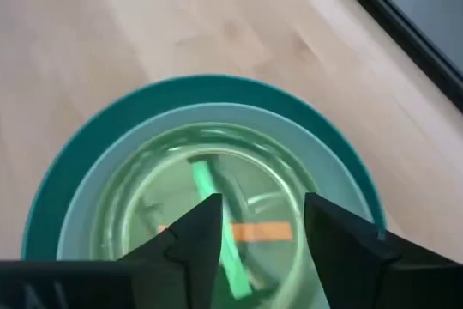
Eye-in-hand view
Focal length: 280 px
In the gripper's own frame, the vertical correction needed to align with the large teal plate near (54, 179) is 28 mm down.
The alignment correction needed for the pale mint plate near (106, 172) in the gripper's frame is 99 mm to the left and 21 mm down.
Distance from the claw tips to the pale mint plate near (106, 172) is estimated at 127 mm.
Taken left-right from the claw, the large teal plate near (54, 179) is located 137 mm to the left.
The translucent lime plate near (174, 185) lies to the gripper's left.
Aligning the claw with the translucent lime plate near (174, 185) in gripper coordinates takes 56 mm to the left and 39 mm down.
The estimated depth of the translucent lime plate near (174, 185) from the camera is 210 mm.
